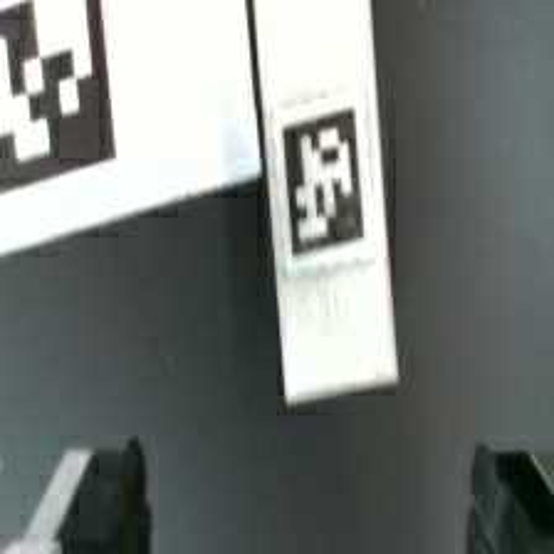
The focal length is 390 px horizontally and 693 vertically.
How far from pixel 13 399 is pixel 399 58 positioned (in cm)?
15.2

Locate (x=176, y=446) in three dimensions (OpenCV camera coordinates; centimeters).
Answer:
(-3.7, 3.5, 13.8)

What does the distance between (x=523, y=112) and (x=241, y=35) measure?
0.316 ft

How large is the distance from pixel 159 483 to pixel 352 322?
79mm

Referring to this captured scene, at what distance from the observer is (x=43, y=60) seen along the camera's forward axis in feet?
0.454

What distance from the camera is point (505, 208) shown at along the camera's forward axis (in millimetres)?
132

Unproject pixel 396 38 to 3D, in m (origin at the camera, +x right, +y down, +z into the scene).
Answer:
(0.039, -0.045, 0.133)

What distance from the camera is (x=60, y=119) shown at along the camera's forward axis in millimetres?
138

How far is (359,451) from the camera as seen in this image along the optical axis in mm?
135

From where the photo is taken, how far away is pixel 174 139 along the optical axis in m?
0.137

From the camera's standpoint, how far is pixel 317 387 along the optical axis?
106mm

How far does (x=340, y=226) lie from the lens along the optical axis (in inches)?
4.13

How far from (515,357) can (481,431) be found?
0.018 meters

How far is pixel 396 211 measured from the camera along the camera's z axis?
0.134 metres

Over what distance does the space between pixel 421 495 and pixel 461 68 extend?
0.272 feet

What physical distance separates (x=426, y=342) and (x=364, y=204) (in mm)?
47

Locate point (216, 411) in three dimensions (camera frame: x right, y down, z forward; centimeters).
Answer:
(-2.3, 2.8, 13.8)

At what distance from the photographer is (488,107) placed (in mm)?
132
